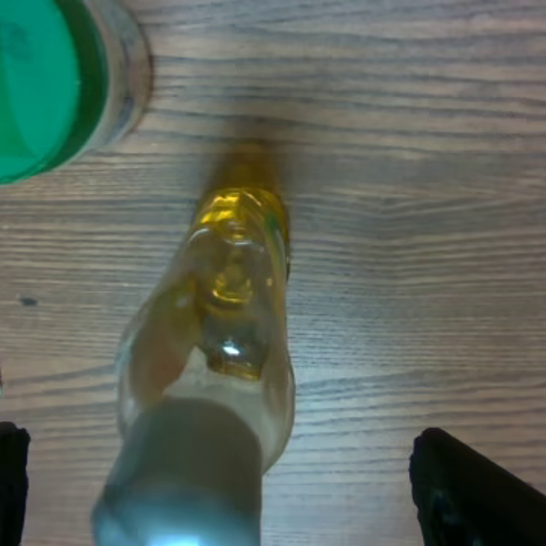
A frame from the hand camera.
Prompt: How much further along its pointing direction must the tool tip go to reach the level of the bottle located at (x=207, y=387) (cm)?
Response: ~1.1 cm

